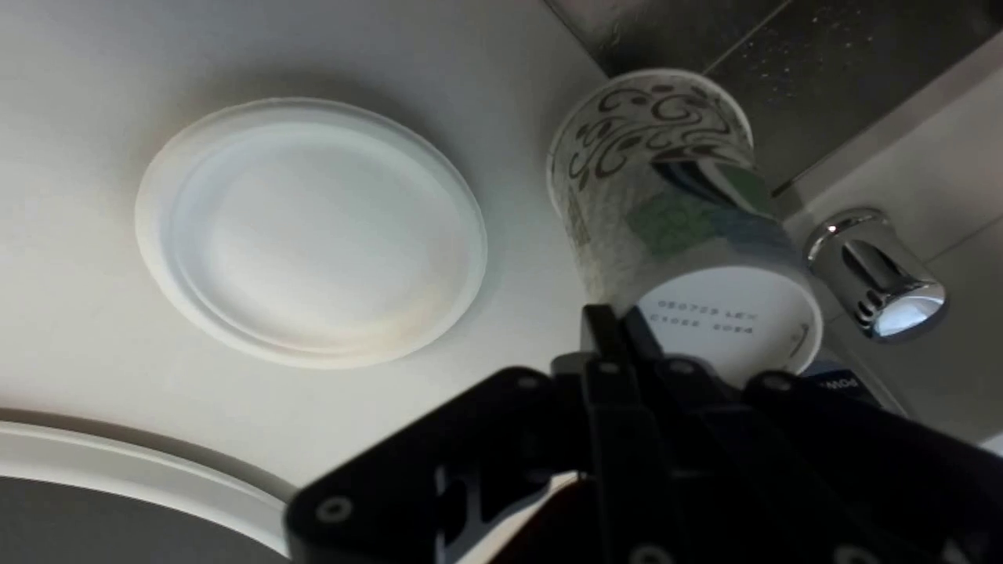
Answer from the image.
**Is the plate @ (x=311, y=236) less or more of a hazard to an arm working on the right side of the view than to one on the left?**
Less.

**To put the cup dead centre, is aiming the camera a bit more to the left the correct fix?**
No.

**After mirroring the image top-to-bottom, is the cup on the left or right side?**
Right.

